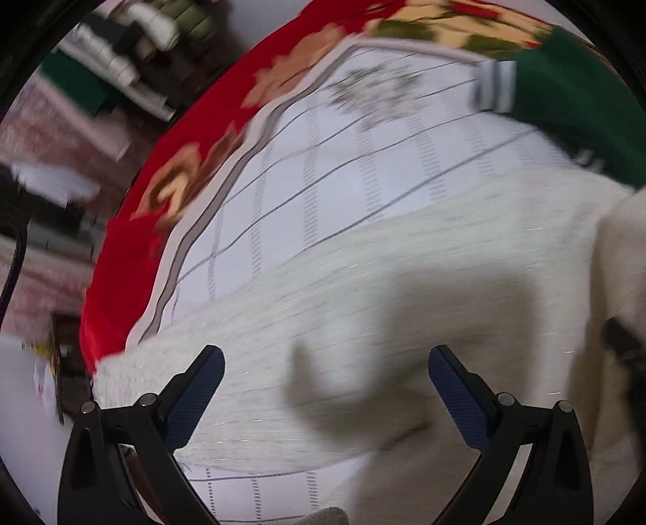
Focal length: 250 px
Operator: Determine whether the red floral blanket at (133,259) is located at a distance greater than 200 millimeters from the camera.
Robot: yes
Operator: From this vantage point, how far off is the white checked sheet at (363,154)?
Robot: 211 millimeters
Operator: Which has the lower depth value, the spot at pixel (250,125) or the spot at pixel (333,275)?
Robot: the spot at pixel (333,275)
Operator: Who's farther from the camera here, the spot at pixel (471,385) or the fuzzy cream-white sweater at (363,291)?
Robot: the fuzzy cream-white sweater at (363,291)
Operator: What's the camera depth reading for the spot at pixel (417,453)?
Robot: 127 millimeters
